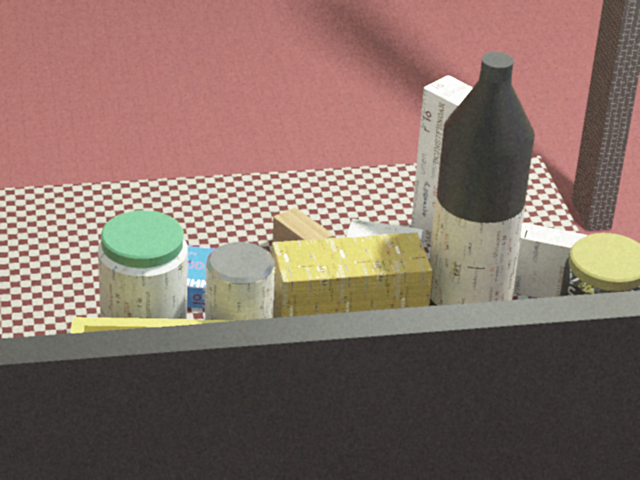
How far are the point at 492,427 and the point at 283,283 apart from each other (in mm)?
776

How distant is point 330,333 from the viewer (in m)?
0.841

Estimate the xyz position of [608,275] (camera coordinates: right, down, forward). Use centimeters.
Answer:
(28.1, 3.5, 166.6)

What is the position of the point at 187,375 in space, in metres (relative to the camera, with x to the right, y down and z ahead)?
(-0.065, 0.066, 0.834)

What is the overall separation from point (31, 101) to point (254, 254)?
5.723ft

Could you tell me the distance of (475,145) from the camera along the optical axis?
161.1cm

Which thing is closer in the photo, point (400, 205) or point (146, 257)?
point (146, 257)

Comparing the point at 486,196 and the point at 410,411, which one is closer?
the point at 410,411

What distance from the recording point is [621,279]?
1.662 meters

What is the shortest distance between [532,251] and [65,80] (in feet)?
5.804

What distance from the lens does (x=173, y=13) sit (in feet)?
11.846

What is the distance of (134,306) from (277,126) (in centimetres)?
164.9

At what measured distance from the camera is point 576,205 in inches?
120.96

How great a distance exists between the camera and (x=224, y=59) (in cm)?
346.3

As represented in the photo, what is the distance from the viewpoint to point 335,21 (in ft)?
11.860

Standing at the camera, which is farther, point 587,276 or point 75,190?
point 75,190

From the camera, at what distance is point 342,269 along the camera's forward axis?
65.90 inches

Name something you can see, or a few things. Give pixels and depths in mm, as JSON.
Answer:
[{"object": "jar", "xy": [143, 267], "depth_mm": 1619}]
